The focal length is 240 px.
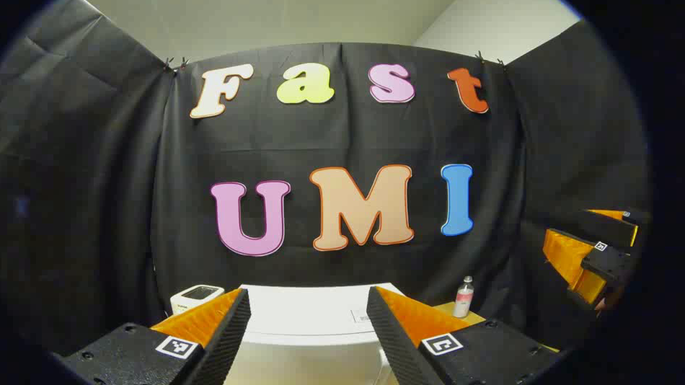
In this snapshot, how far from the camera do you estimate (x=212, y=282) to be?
2.392ft

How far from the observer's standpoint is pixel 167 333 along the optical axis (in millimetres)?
66

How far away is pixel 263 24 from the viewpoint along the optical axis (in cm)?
135.4

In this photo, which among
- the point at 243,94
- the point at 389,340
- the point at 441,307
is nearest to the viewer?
the point at 389,340

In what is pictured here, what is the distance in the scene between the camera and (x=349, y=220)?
30.47 inches

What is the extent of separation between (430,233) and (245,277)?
689 mm

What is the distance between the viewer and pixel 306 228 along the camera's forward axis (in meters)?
0.771

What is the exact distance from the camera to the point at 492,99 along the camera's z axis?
864mm

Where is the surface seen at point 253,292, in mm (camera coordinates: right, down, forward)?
(-208, 281, 485)

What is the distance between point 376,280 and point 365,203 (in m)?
0.309

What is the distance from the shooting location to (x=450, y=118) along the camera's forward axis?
853 millimetres

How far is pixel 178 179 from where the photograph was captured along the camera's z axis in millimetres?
765

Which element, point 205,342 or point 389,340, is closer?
point 205,342

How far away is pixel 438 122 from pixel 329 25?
5.541 ft

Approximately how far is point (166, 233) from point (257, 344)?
75.1 centimetres

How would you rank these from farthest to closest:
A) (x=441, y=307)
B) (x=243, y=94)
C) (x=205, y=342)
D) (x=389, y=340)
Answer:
(x=243, y=94), (x=441, y=307), (x=389, y=340), (x=205, y=342)

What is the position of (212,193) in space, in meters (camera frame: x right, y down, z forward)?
(-0.486, 0.008, 0.768)

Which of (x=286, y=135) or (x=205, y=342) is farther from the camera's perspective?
(x=286, y=135)

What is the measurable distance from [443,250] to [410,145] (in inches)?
17.93

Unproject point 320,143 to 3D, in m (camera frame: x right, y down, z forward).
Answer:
(-0.078, -0.205, 0.823)

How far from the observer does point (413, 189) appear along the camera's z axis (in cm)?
79.9

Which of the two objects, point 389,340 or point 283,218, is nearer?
point 389,340

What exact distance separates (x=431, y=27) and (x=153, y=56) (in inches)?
97.37
